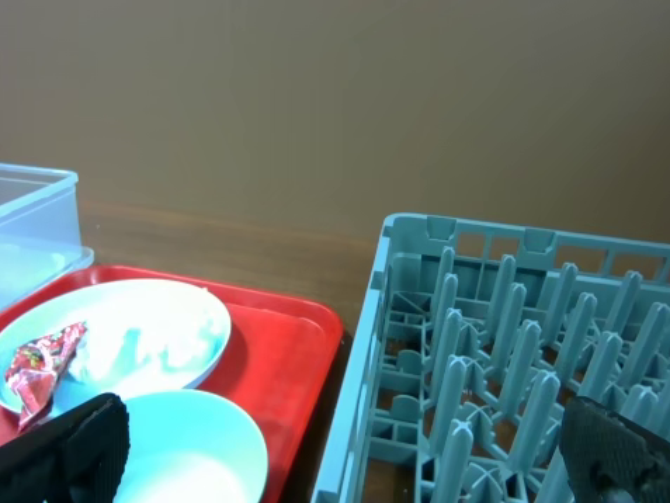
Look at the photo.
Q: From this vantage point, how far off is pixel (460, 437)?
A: 21.9 cm
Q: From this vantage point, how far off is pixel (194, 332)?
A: 41.3 cm
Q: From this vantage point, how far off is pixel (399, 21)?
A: 52.9 cm
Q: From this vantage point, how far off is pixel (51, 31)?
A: 63.0 cm
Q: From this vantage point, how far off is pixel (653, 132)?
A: 51.4 cm
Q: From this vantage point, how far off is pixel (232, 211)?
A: 68.0 cm
